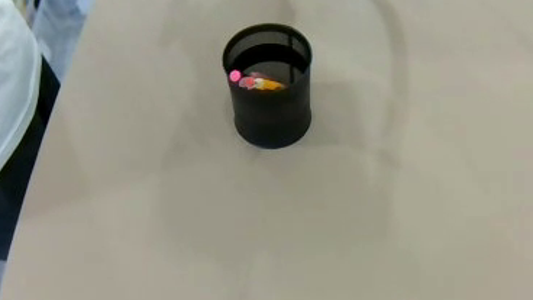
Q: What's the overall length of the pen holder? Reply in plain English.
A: The object referred to as the pen holder is roughly 126 millimetres long.
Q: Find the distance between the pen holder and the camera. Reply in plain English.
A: The estimated depth of the pen holder from the camera is 505 millimetres.
